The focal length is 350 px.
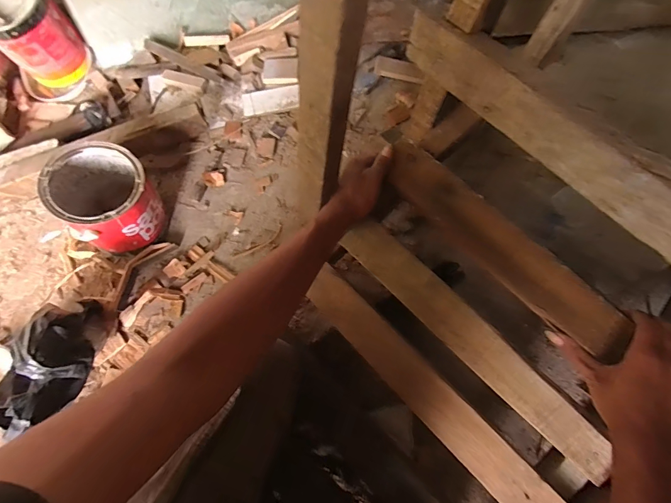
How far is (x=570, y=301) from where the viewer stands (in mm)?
404

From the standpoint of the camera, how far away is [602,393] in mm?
358

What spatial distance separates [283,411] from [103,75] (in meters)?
0.879

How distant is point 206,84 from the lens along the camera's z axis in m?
0.828

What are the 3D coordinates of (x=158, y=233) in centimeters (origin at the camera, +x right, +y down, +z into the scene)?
(-34.2, -3.3, 68.4)

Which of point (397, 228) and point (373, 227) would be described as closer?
point (373, 227)

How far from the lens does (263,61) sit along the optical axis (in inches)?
32.69

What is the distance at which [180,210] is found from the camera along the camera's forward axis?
74.0 cm

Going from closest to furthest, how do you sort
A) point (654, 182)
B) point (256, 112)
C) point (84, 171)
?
point (654, 182)
point (84, 171)
point (256, 112)

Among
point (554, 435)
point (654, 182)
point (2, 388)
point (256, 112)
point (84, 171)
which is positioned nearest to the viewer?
point (654, 182)

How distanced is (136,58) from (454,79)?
0.763 meters

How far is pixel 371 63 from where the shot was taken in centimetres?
82.1

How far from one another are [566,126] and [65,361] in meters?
0.680

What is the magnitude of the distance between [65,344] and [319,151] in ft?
1.468

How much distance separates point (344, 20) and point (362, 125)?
0.537 metres

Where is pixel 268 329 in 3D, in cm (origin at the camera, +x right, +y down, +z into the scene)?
(-6.4, 7.6, 33.6)

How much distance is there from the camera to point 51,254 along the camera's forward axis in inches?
28.22

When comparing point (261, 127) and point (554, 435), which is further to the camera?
point (261, 127)

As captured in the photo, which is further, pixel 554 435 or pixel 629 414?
pixel 554 435

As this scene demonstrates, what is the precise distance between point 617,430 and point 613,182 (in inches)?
9.70

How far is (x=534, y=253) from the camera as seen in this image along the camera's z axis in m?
0.412

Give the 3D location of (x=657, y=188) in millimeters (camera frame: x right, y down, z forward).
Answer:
(298, -57, 323)

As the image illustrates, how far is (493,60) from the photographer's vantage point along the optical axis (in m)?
0.387
